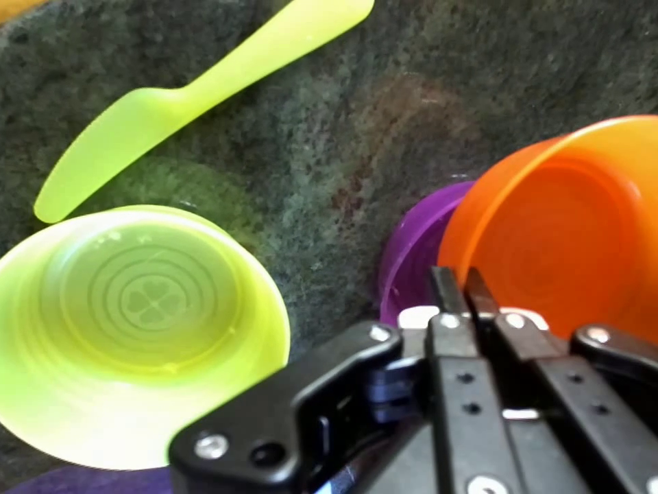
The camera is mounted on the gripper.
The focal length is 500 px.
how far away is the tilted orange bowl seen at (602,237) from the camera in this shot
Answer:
The estimated depth of the tilted orange bowl seen at (602,237) from the camera is 0.198 m.
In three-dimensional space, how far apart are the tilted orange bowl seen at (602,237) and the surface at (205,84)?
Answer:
The direct distance between the tilted orange bowl seen at (602,237) and the surface at (205,84) works out to 0.177 m.
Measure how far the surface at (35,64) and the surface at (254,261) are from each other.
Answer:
The distance of the surface at (35,64) from the surface at (254,261) is about 0.116 m.
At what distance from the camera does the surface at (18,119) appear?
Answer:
The camera is separated from the surface at (18,119) by 0.212 m.
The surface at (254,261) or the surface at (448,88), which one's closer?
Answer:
Depth-wise, of the surface at (448,88) and the surface at (254,261), the nearer is the surface at (254,261).
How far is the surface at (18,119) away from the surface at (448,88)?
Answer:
From the surface at (18,119) to the surface at (448,88) it is 0.188 m.
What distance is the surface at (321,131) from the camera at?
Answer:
The surface at (321,131) appears at a camera distance of 0.238 m.
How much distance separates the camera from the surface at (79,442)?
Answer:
Seen from the camera, the surface at (79,442) lies at a depth of 0.229 m.
